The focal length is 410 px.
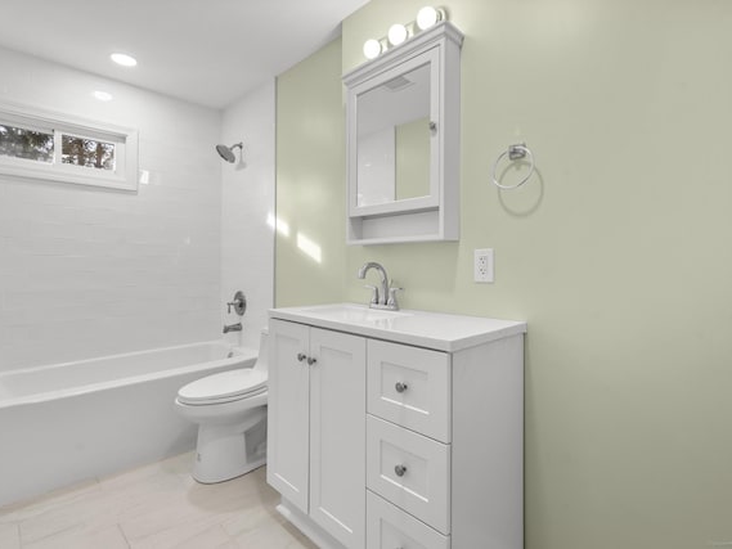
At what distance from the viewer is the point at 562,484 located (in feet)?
4.54

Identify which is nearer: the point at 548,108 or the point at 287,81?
the point at 548,108

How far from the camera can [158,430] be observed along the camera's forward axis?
2374mm

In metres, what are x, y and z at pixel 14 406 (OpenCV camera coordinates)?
(-1.66, 0.63, 1.92)

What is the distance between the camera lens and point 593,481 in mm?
1319

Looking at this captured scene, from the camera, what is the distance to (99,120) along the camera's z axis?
2773 millimetres

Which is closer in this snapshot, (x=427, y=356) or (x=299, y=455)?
(x=427, y=356)

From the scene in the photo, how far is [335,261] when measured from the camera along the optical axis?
2331 millimetres

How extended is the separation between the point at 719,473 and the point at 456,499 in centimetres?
70

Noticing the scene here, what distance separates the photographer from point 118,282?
9.45 ft

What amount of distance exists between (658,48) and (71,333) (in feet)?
11.0

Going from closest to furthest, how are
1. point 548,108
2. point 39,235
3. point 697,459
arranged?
1. point 697,459
2. point 548,108
3. point 39,235

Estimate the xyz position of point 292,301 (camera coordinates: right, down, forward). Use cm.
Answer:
(-47, 17, 264)

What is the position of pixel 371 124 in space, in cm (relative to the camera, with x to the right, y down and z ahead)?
(2, -70, 190)

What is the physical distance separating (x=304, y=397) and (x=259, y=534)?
644 millimetres

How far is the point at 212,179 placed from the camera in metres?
3.35

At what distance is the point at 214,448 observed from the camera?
7.02 ft

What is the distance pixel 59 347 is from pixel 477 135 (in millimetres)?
2839

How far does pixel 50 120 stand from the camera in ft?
8.48

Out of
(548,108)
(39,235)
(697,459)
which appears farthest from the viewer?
(39,235)

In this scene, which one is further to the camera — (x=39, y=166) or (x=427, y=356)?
(x=39, y=166)

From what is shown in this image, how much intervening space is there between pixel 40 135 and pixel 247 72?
4.58 feet

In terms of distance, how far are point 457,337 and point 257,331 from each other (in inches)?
83.1
